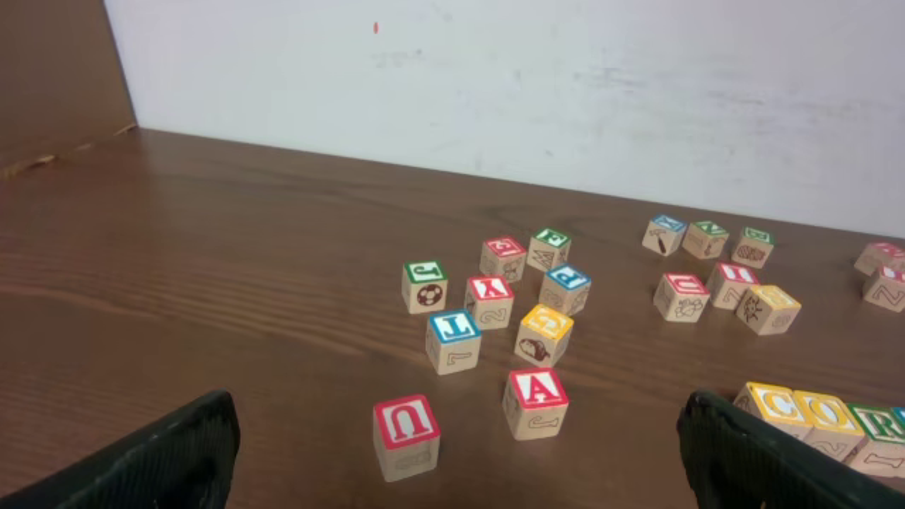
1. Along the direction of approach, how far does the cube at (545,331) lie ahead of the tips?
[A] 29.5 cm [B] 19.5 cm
B
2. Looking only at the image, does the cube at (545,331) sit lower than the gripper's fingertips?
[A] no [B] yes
A
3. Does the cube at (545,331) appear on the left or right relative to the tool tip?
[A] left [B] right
B
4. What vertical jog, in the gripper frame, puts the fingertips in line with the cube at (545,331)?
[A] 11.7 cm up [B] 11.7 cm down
B
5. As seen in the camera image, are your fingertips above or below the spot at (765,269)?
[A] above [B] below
B
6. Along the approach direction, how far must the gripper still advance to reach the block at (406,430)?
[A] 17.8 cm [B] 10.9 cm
B
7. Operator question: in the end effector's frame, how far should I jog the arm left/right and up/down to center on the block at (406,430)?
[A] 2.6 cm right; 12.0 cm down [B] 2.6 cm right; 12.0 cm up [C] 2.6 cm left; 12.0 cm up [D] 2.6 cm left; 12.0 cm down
D
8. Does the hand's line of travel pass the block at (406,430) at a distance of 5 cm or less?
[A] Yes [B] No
B
